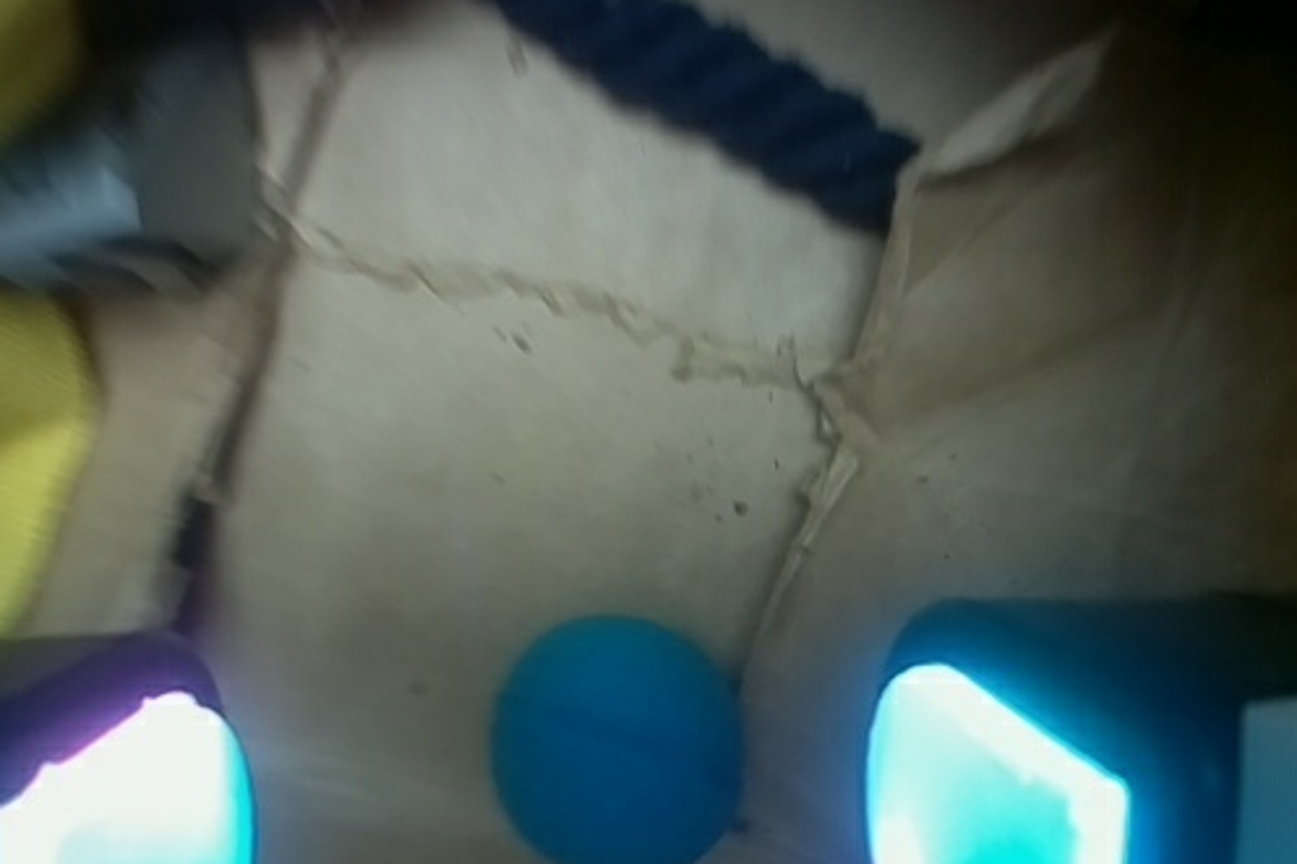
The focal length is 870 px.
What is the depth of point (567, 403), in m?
0.153
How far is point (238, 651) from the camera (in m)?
0.159
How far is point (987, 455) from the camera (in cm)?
14.3
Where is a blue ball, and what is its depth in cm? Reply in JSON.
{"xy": [617, 747], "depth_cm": 12.4}
